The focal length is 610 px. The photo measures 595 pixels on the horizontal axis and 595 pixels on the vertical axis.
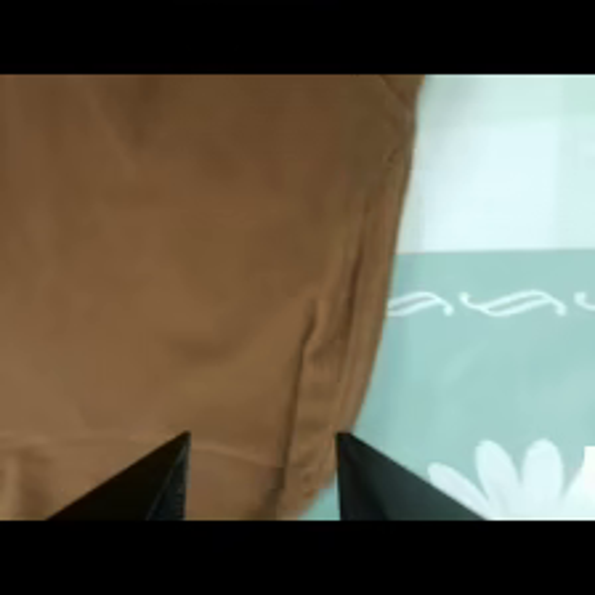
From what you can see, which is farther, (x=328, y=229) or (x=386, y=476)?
(x=328, y=229)

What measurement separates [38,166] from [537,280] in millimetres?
200

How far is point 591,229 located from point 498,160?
1.47 inches

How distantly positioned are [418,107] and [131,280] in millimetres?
133

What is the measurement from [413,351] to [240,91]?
117mm

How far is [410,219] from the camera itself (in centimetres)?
21.8

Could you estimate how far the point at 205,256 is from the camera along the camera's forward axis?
0.25 meters

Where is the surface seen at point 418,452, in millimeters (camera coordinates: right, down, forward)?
(67, 51, 255)

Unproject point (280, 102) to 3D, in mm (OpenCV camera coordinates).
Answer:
(8, -81, 215)

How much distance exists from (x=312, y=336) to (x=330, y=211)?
0.167 ft

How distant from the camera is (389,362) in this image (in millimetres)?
243

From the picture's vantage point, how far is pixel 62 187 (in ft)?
0.84

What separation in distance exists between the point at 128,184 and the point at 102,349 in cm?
7.7

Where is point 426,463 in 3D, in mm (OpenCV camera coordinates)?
(71, 56, 256)

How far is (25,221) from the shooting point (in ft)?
0.87

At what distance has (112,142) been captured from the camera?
9.45 inches

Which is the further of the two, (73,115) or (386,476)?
(73,115)

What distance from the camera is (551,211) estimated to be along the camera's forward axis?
201 millimetres

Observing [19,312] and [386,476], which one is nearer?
[386,476]

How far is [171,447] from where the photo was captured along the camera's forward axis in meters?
0.18

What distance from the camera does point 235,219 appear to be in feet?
0.78
